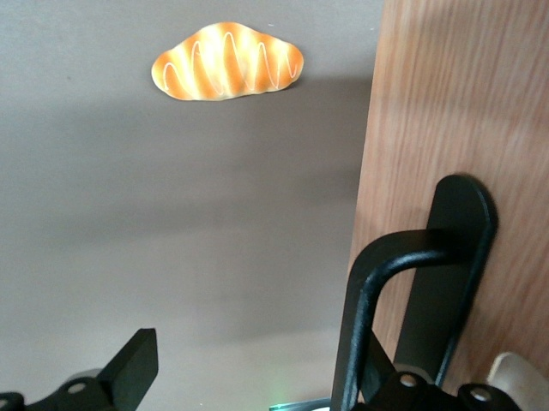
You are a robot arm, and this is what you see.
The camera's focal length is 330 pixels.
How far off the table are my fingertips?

22.2 centimeters

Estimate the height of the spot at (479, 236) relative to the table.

25.7 centimeters

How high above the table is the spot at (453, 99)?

22.2 centimeters

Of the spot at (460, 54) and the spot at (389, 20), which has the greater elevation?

the spot at (460, 54)

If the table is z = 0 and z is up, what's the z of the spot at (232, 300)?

0.0 centimeters

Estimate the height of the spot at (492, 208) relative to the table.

25.6 centimeters

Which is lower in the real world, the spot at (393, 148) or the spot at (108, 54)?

the spot at (108, 54)

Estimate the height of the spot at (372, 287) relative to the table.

25.6 centimeters

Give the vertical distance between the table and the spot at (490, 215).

25.7 centimeters

